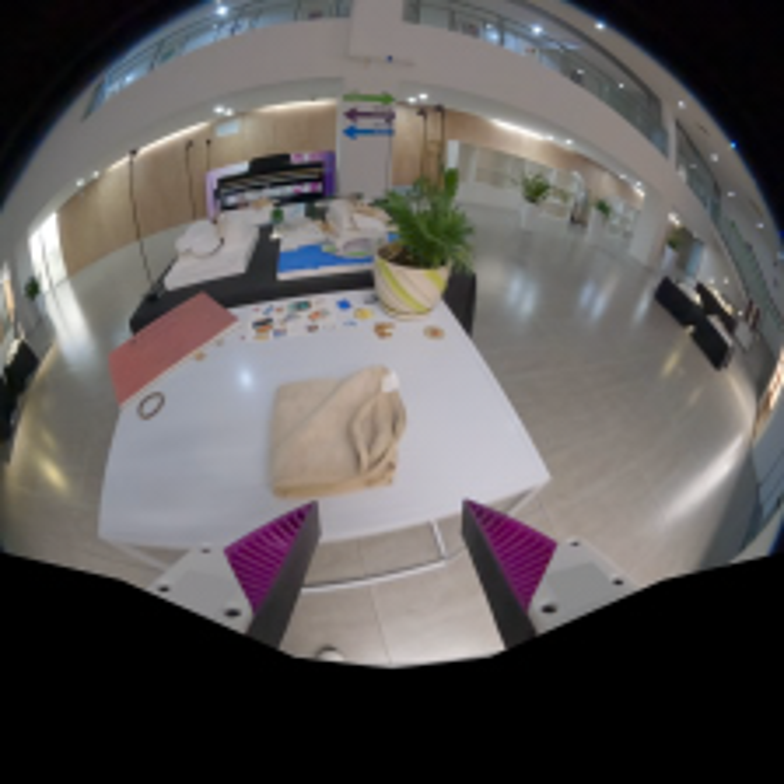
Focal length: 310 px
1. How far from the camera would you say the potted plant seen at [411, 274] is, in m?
The depth of the potted plant seen at [411, 274] is 0.606 m.
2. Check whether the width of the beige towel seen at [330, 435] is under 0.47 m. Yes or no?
Yes
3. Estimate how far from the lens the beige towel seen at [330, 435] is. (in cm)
The camera is separated from the beige towel seen at [330, 435] by 45.9 cm.
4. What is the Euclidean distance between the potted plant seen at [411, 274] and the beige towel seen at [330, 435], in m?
The straight-line distance between the potted plant seen at [411, 274] and the beige towel seen at [330, 435] is 0.368 m.
